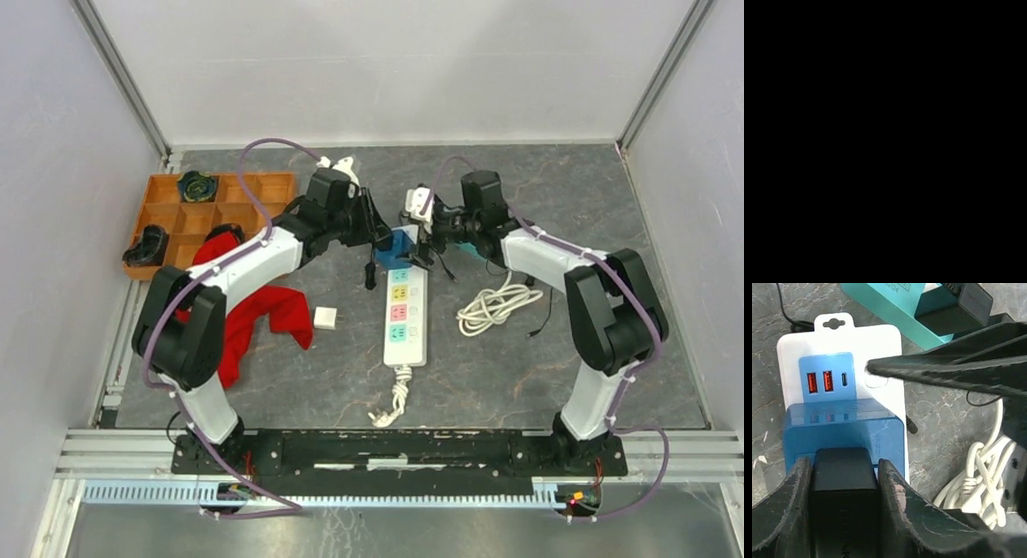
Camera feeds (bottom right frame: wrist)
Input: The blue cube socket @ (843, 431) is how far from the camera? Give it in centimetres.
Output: 15.9 cm.
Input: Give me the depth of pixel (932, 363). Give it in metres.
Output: 0.154 m.
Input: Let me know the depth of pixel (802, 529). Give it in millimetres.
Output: 90 mm.
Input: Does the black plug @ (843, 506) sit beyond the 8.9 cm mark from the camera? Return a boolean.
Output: True
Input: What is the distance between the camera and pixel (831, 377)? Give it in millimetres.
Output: 207 mm.
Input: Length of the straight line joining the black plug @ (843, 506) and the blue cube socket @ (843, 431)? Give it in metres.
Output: 0.053 m.
